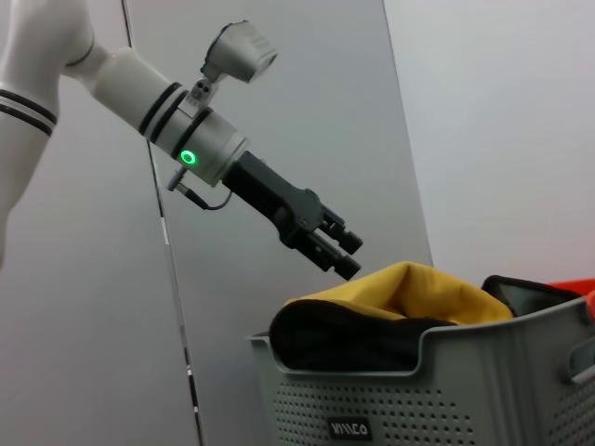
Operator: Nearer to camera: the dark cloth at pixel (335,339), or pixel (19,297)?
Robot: dark cloth at pixel (335,339)
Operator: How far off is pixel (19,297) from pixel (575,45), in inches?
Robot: 28.3
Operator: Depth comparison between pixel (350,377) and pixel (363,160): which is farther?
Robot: pixel (363,160)
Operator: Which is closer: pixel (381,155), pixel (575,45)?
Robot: pixel (575,45)
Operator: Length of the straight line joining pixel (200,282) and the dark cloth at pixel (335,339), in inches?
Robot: 11.1
